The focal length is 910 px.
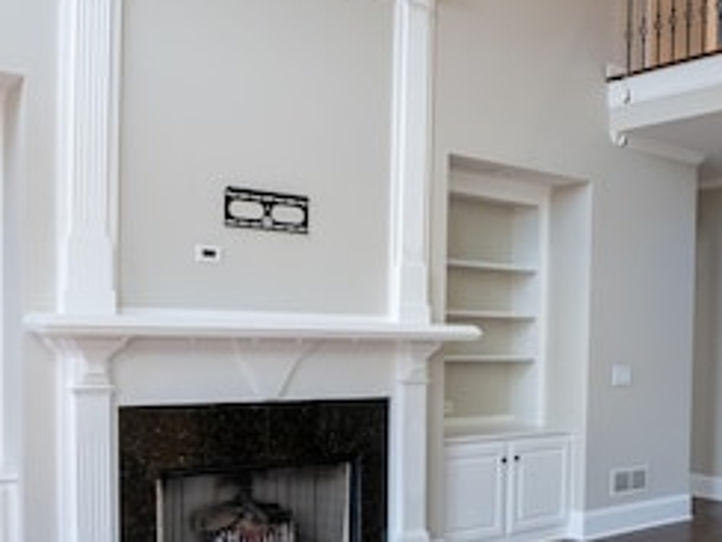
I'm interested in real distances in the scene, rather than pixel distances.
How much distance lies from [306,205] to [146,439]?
4.63ft

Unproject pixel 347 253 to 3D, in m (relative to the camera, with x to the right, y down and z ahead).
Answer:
(-0.04, -0.08, 5.04)

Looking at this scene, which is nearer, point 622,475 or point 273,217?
point 273,217

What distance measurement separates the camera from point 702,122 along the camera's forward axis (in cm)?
564

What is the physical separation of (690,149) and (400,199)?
252cm

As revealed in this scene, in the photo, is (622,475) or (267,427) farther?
(622,475)

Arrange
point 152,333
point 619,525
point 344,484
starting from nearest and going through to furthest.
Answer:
point 152,333
point 344,484
point 619,525

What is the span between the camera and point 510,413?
6381 mm

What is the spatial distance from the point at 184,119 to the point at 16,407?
4.90 feet

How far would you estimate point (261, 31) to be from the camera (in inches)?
190

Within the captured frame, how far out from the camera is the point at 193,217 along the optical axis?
460 centimetres

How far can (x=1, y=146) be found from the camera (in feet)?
14.9

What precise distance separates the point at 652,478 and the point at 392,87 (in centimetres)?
334

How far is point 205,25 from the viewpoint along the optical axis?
184 inches

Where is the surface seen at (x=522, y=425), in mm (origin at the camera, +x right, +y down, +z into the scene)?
(1132, 1074, 6211)

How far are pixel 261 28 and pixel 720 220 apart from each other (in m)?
4.52

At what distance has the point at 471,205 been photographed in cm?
623

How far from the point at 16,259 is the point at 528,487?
3270 mm

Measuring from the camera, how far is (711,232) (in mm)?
7622

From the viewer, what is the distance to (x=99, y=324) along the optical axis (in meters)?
4.11

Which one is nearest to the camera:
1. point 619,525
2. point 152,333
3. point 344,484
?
point 152,333

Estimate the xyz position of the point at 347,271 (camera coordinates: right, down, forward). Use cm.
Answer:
(-4, 1, 503)
